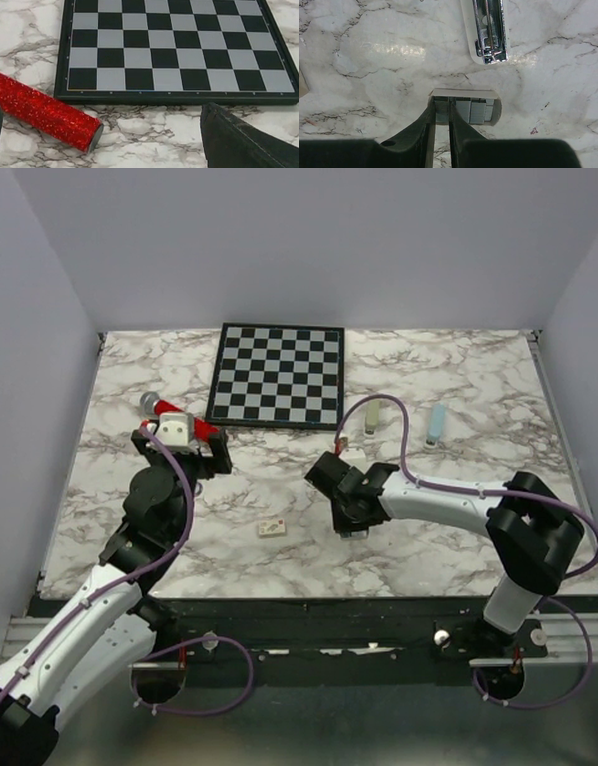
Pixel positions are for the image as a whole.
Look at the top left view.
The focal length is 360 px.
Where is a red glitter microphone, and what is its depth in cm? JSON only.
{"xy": [16, 99], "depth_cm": 40.7}
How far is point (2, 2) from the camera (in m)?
0.571
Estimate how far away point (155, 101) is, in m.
0.438
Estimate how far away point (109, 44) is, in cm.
48.9
